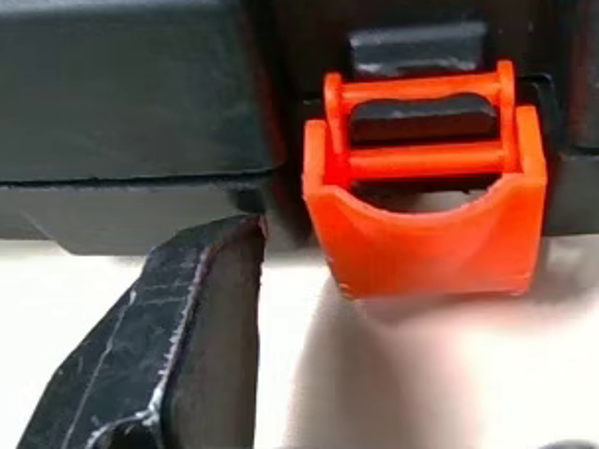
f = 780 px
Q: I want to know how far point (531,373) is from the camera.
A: 0.111 m
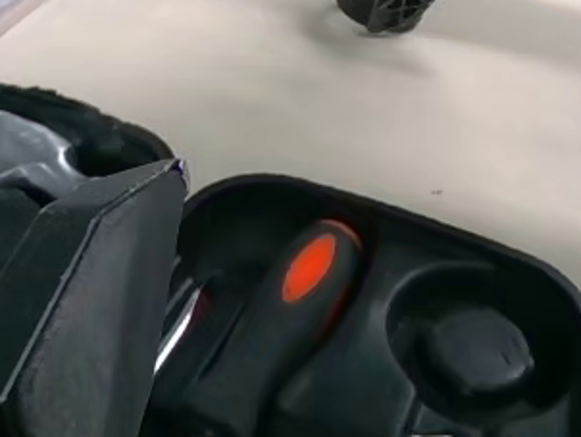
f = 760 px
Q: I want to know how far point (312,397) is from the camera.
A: 0.212 m
